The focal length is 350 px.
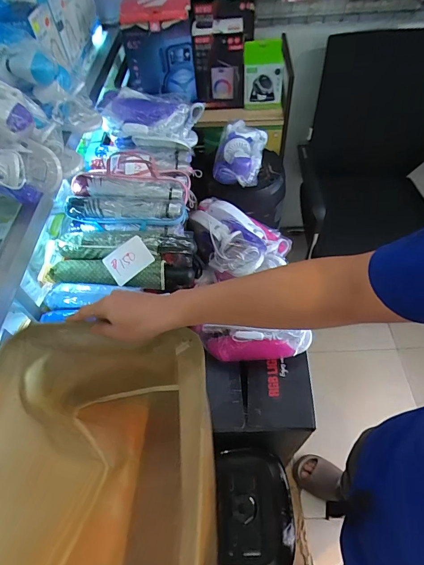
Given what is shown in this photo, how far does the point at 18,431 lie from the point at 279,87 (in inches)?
44.47

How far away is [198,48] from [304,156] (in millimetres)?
550

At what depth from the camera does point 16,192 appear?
2.002 feet

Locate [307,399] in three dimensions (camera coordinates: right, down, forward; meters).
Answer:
(0.199, 0.243, 0.729)

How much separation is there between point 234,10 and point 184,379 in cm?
126.9

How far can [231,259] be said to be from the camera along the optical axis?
793 millimetres

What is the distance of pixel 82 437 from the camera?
581mm

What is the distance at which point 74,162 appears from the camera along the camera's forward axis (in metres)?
0.734

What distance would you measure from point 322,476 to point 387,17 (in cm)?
159.2

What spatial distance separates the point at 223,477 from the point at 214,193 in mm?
718

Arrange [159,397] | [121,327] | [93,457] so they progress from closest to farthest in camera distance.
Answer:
1. [121,327]
2. [93,457]
3. [159,397]

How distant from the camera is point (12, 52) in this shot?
65.3cm

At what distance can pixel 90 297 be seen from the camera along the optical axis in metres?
0.668

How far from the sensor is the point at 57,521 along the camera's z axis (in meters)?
0.487

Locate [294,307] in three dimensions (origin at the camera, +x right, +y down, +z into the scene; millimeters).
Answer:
(99, 30, 421)

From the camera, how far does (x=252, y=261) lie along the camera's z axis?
782 millimetres

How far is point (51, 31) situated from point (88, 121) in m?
0.224

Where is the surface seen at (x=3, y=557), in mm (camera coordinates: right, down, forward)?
(-256, 339, 432)

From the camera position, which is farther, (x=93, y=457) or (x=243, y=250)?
(x=243, y=250)

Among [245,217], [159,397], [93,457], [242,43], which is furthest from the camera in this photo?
[242,43]

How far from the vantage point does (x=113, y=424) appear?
2.027 feet

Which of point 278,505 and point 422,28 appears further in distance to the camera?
point 422,28

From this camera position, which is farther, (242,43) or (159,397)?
(242,43)
